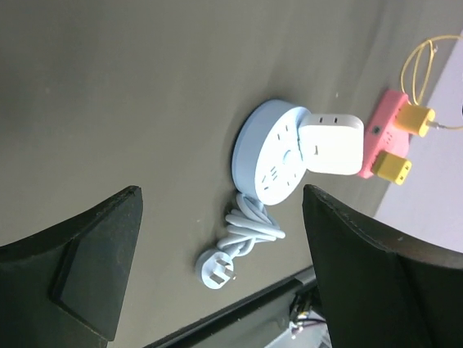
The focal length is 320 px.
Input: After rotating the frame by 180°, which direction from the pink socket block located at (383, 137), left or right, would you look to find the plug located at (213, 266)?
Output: right
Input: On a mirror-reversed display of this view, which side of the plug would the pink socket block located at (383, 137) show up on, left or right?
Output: left
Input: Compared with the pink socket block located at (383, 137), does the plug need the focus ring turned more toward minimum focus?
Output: yes
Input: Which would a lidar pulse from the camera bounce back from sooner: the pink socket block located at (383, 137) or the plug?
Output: the plug
